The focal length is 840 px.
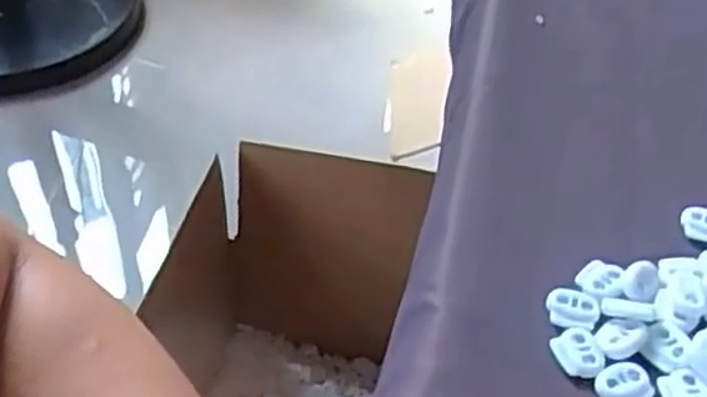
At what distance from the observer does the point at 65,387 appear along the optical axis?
270 millimetres

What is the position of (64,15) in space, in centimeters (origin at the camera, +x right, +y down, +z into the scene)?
(-46.9, -29.7, 136.2)

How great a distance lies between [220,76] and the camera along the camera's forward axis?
1.809 meters

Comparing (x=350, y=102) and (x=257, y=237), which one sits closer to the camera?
(x=257, y=237)

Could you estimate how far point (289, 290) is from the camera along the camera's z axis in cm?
87.7

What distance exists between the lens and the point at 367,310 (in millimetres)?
868

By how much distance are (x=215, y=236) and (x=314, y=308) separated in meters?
0.142

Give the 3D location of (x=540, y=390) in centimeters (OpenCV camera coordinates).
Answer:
(7.5, 7.7, 33.7)

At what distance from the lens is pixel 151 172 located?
2.090m

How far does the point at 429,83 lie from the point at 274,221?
0.942m

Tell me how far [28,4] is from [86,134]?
0.761 meters

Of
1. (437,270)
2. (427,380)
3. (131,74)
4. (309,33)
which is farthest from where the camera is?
(131,74)

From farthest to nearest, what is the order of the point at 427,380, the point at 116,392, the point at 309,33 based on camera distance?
the point at 309,33 > the point at 427,380 > the point at 116,392

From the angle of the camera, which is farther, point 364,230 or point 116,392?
point 364,230

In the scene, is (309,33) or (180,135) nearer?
(309,33)

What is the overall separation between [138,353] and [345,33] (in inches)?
53.61

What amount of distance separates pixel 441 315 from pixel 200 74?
1549 millimetres

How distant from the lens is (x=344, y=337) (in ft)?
2.976

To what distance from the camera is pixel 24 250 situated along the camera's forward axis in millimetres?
310

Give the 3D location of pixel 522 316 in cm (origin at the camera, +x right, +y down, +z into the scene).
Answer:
(7.2, 5.0, 35.9)

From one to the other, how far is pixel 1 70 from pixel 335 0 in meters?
0.600

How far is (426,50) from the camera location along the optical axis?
1613mm

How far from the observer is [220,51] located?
1.748 m
